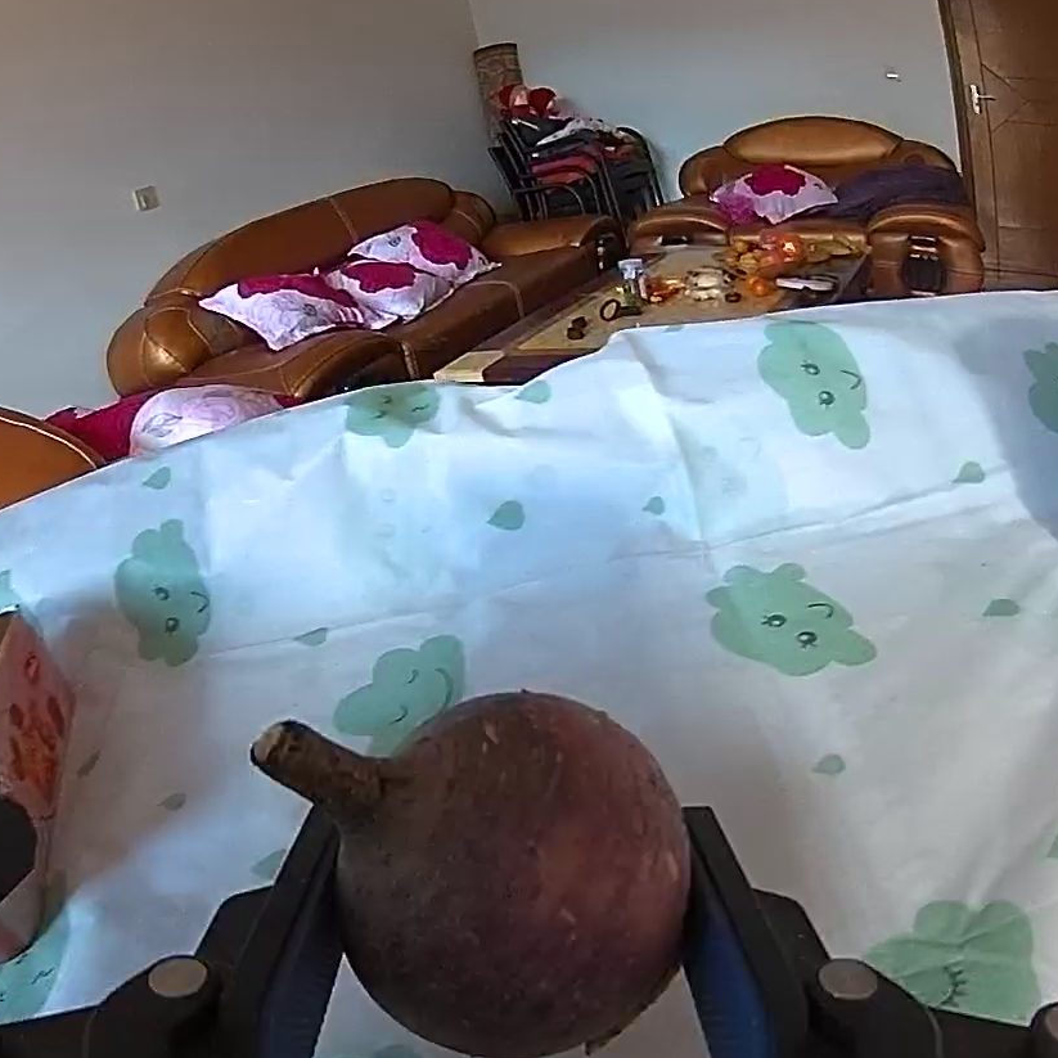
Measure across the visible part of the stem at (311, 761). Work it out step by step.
Real size ≈ 1.6 cm
Edge pixels: (265, 730), (377, 806)
Size in the image = √((377 - 265)² + (806 - 730)²) = 135 px
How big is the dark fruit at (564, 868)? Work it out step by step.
Real size ≈ 4.3 cm
Edge pixels: (339, 899), (688, 852)
Size in the image = √((688 - 339)² + (899 - 852)²) = 352 px
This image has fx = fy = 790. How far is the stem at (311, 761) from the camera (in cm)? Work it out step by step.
Distance from the camera = focal length · real size / size in the image = 790 · 1.6 / 135 = 9.4 cm
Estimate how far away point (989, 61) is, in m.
2.599
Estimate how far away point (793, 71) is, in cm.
308.9
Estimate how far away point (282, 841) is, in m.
0.214
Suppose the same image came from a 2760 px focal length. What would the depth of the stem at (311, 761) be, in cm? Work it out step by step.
Distance from the camera = focal length · real size / size in the image = 2760 · 1.6 / 135 = 32.7 cm
